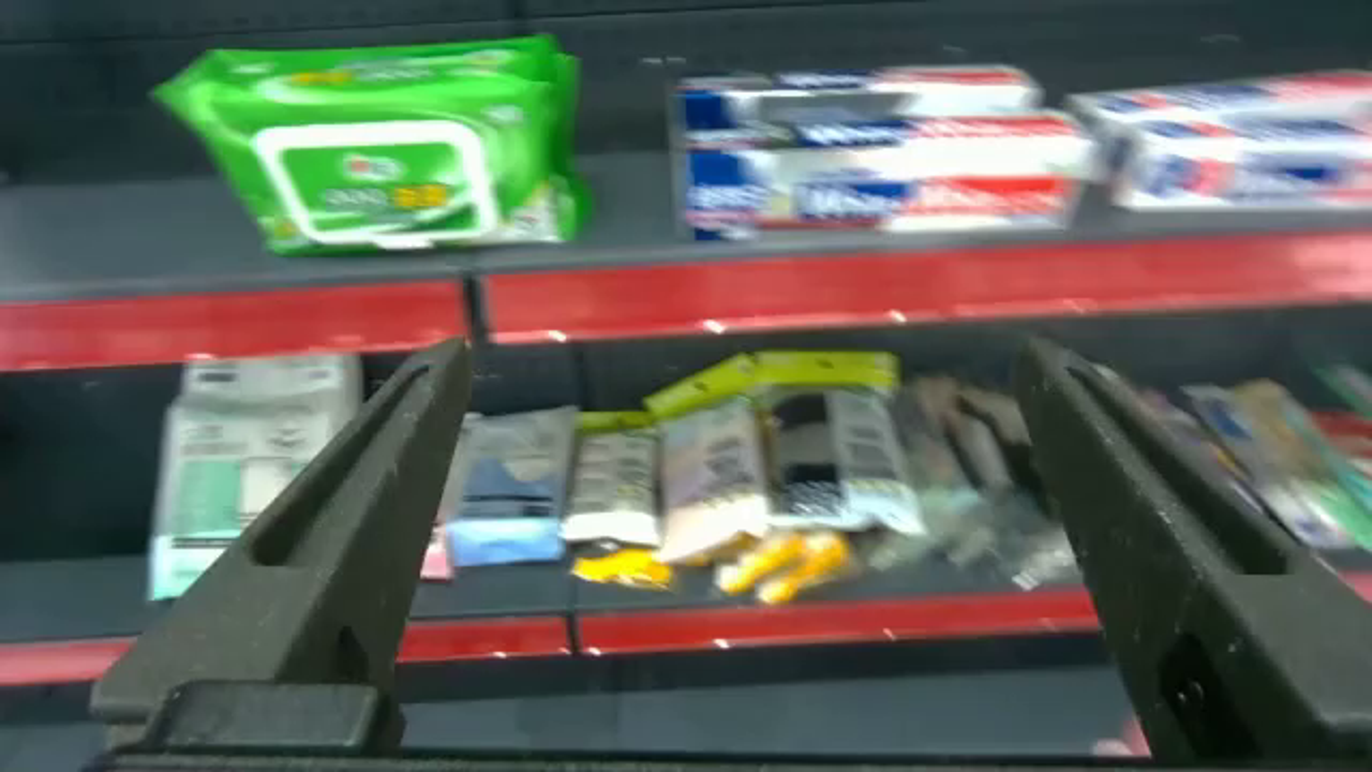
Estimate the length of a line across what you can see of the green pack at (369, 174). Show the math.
Actual size ≈ 10.9 cm
Opposite edges: (364, 47), (373, 249)
Size in pixels = √((373 − 364)² + (249 − 47)²) = 202 px
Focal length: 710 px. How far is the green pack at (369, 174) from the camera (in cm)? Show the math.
Distance = focal length × actual size / size in pixels = 710 × 10.9 / 202 = 38.3 cm
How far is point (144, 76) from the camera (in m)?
0.638
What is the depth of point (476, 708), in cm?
100.6
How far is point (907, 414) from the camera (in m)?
0.771
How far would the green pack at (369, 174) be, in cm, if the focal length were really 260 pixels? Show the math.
Distance = focal length × actual size / size in pixels = 260 × 10.9 / 202 = 14.0 cm
